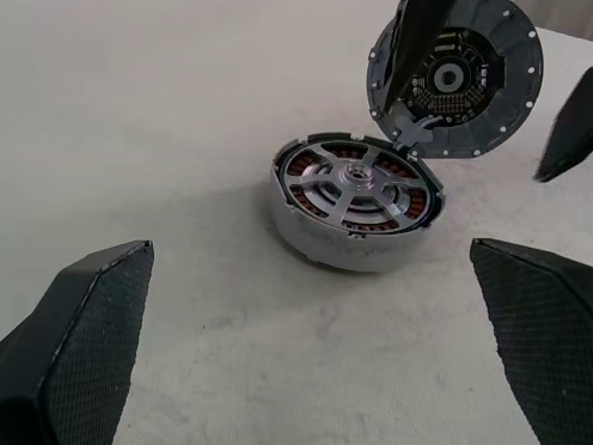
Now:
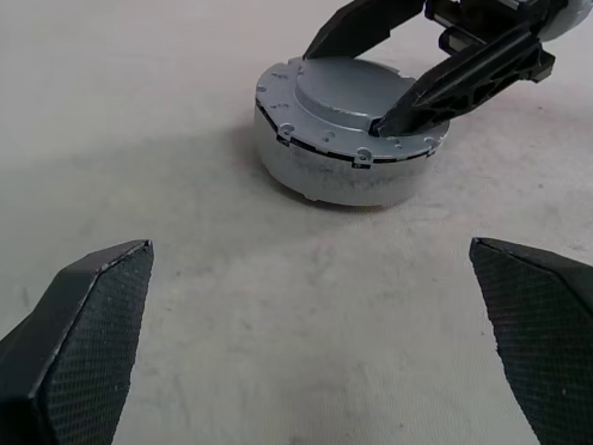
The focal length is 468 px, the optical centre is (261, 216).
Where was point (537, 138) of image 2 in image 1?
[532, 190]
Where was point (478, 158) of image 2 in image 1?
[476, 212]
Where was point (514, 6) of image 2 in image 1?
moved
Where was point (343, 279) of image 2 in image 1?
[348, 333]
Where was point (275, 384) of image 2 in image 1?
[287, 432]
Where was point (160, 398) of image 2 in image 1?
[189, 444]
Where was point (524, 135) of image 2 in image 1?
[519, 188]
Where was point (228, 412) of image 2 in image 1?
out of view
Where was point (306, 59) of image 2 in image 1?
moved
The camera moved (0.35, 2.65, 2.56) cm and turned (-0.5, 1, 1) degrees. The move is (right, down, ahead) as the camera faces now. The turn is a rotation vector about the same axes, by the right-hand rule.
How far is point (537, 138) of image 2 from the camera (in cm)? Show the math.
In image 1: (532, 190)
Lens distortion: small
With the camera's turn undone = (532, 190) rotated by (0.5, -1, -1) degrees = (521, 182)
Disparity in y = 182 − 138 = 44 px
Pixels from centre = 182 − 216 = -34 px
Depth = (focal length × move down − pixels from centre × move ahead) ÷ disparity = (468 × 2.65 − (-34) × 2.56) ÷ 44 = (1240.2 − (-87.04)) ÷ 44 = 1327.24 ÷ 44 = 30.2 cm
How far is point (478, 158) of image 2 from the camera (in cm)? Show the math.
In image 1: (476, 212)
Lens distortion: small
With the camera's turn undone = (476, 212) rotated by (0.5, -1, -1) degrees = (466, 204)
Disparity in y = 204 − 158 = 46 px
Pixels from centre = 204 − 216 = -12 px
Depth = (focal length × move down − pixels from centre × move ahead) ÷ disparity = (468 × 2.65 − (-12) × 2.56) ÷ 46 = (1240.2 − (-30.72)) ÷ 46 = 1270.92 ÷ 46 = 27.6 cm
